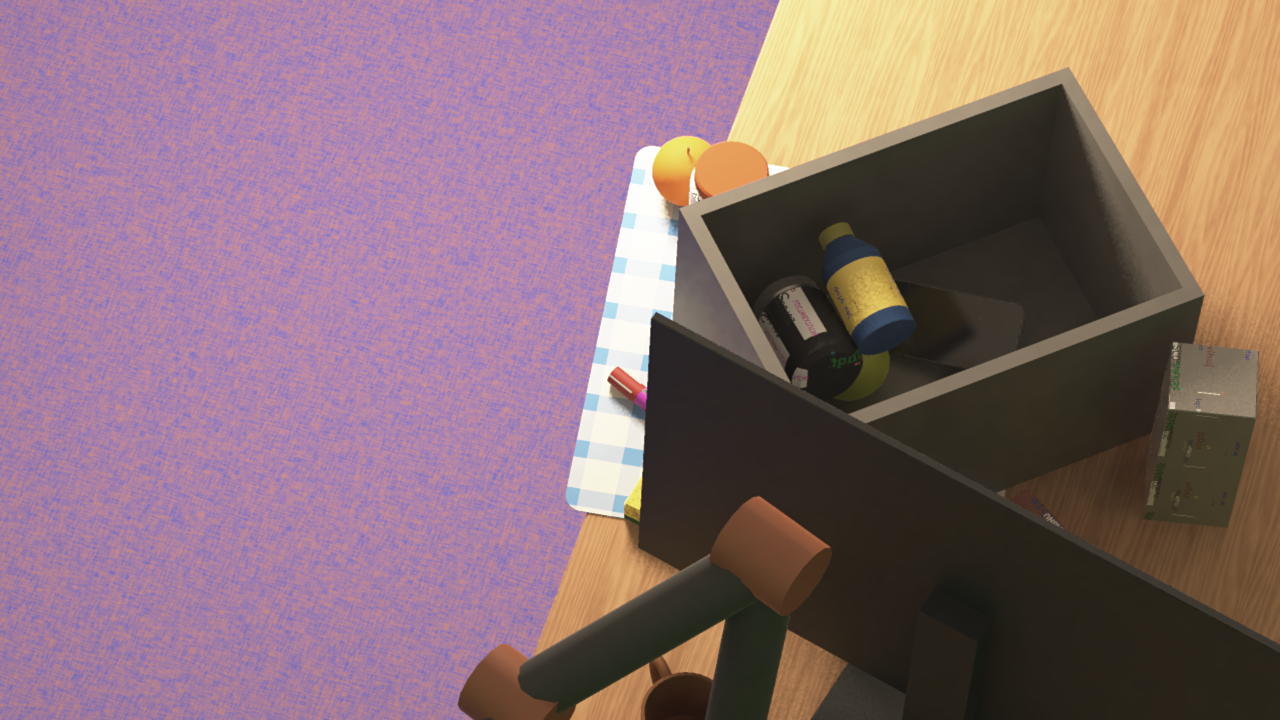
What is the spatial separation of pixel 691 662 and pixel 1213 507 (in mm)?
484

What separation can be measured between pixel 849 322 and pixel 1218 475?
1.146 feet

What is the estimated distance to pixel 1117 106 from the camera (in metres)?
4.677

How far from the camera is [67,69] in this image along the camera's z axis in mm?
5652

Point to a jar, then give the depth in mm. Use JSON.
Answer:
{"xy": [808, 337], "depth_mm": 4380}

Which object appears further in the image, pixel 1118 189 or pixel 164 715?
pixel 164 715

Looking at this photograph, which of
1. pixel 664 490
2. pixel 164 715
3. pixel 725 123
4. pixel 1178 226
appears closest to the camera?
pixel 664 490

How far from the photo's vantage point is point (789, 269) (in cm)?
448.5

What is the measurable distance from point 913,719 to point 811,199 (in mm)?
484

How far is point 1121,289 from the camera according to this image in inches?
175.67

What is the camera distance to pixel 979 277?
4570mm

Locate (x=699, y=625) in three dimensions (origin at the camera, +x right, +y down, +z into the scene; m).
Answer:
(0.045, 0.201, 3.781)

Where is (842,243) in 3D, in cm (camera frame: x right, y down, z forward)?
(17.8, -10.3, 440.2)

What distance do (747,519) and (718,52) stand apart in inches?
78.73

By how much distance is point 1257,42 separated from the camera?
4720 millimetres

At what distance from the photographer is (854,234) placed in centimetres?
448.4

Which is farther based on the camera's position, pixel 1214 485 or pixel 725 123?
pixel 725 123

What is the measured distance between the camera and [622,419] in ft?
14.713

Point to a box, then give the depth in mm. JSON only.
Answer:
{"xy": [1201, 434], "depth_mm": 4312}
